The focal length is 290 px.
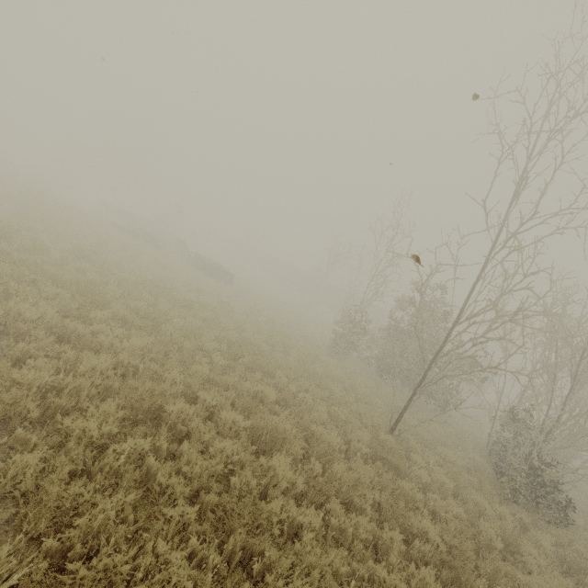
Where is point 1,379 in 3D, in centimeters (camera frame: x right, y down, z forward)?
(-436, 128, 438)

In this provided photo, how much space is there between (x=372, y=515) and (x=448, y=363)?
4960mm

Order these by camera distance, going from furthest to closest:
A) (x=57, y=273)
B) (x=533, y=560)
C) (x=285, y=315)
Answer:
(x=285, y=315) > (x=57, y=273) > (x=533, y=560)

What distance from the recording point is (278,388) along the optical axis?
32.0 ft

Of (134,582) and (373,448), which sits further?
(373,448)

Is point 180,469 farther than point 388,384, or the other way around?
point 388,384

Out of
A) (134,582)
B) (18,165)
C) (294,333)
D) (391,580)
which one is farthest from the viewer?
(18,165)

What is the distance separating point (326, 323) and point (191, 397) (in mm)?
29923

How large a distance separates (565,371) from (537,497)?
1751cm

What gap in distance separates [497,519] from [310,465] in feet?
21.3

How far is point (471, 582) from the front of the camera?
4852 mm

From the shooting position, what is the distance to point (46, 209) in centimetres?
1795

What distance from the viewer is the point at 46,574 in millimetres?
2787

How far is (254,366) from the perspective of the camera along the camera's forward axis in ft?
32.0

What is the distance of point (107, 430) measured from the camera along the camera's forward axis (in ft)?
14.3

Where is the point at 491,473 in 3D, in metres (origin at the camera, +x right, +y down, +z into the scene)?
(7.94, 7.24, 11.84)

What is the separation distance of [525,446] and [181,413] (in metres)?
13.3

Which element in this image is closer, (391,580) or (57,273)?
(391,580)

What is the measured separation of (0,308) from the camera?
20.7ft

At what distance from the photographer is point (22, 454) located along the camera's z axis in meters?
3.92

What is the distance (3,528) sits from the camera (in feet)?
10.1
